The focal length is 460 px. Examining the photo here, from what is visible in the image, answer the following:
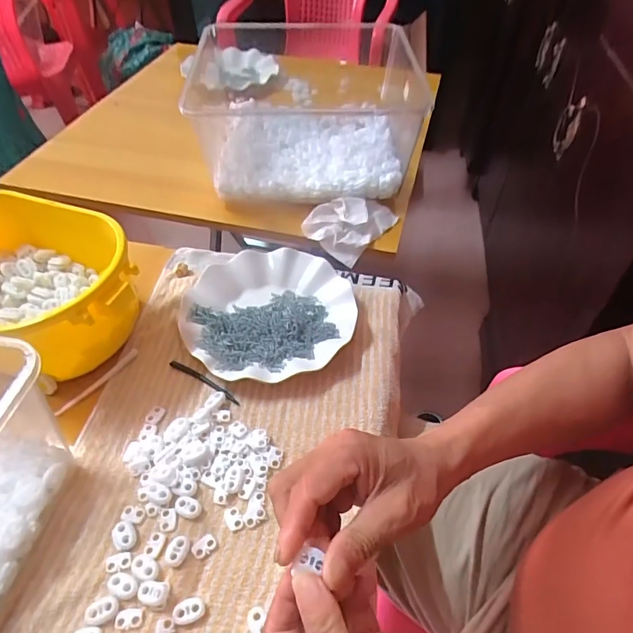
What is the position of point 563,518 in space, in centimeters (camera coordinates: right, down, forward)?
(19.6, 16.0, 35.2)

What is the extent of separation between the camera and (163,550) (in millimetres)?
349

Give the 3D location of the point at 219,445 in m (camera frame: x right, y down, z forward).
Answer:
(-0.087, 0.115, 0.406)

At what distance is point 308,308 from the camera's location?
51.2 centimetres

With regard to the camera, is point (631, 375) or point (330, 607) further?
point (631, 375)

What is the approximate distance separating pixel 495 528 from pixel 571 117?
0.58m

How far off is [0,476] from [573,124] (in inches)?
31.61

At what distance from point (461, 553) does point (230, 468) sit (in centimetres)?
23.8

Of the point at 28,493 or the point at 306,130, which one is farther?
the point at 306,130

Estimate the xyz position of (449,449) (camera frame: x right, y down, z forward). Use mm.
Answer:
(96, 96, 324)

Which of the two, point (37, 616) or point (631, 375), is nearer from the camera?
point (37, 616)

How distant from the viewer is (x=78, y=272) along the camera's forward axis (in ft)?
1.70

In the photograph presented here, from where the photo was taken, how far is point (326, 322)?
0.49 m

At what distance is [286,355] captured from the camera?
0.46 m

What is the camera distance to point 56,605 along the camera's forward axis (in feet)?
1.06

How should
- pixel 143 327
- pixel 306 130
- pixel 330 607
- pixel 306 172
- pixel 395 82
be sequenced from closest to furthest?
pixel 330 607 → pixel 143 327 → pixel 306 172 → pixel 306 130 → pixel 395 82

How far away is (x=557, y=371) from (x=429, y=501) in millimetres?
176

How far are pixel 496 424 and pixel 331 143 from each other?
534 millimetres

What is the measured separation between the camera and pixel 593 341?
1.335ft

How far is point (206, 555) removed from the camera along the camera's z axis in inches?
13.71

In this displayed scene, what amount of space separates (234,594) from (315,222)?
449mm

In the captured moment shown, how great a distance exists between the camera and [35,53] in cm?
145.5

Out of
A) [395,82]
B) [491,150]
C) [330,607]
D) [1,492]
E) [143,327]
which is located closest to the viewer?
[330,607]
